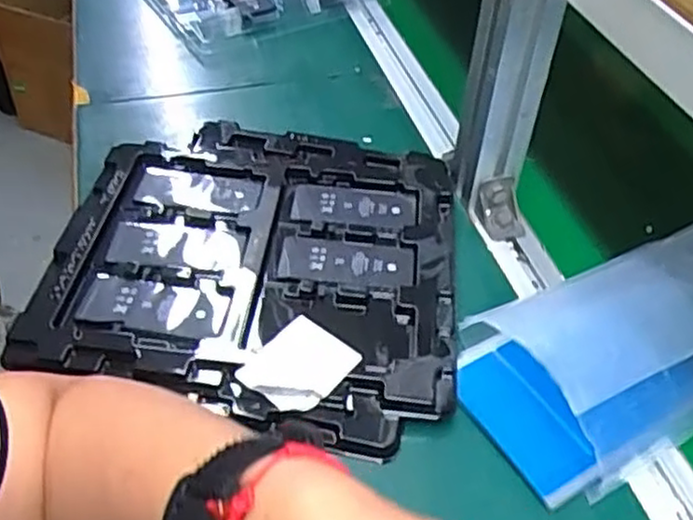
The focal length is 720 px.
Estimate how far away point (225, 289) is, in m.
0.498
